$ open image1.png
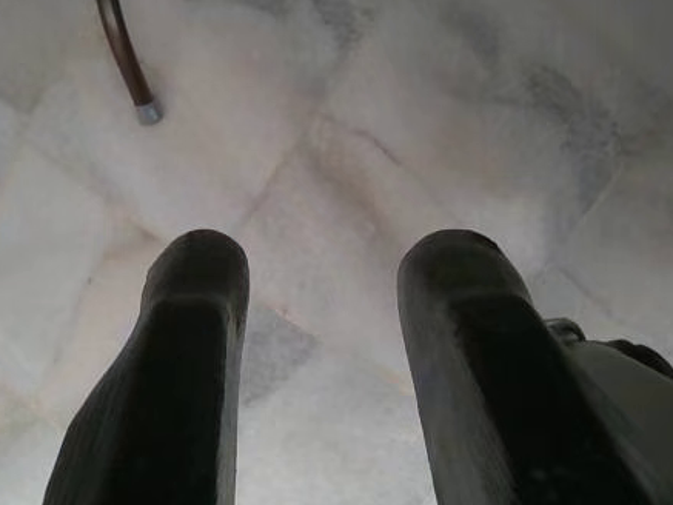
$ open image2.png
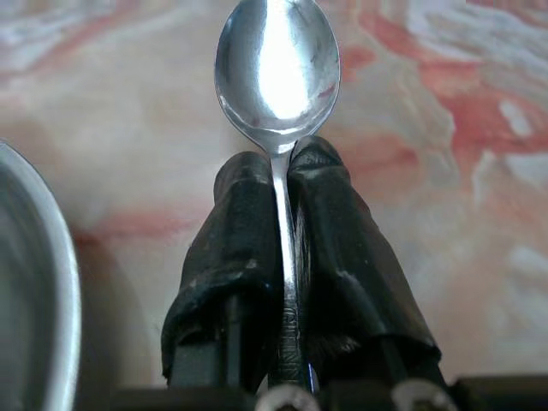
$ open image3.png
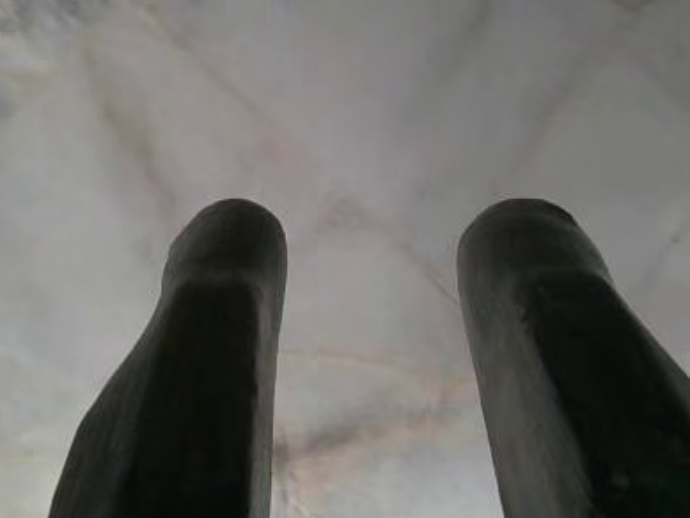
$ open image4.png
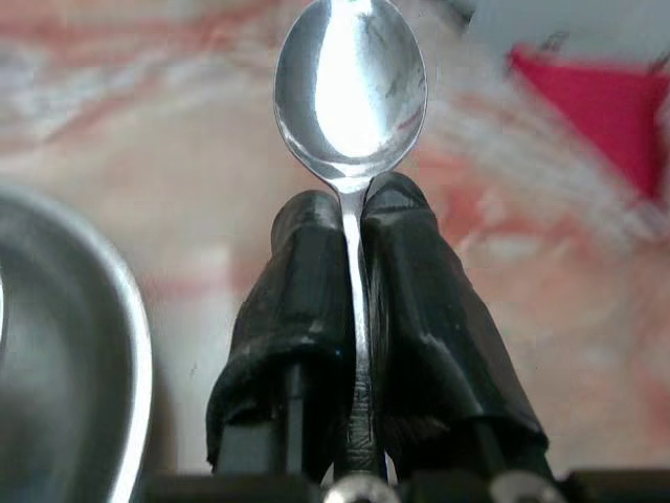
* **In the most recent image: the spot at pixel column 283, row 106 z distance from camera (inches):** 4.5
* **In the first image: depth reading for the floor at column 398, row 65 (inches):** 25.1
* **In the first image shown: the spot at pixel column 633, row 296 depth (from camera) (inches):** 25.0
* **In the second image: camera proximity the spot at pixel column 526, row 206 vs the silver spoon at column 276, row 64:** silver spoon at column 276, row 64
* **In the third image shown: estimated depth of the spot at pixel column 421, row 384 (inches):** 26.1
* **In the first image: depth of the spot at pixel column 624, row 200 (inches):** 24.7
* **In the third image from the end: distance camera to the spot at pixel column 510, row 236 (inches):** 5.0
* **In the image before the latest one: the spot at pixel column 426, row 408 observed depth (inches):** 26.1
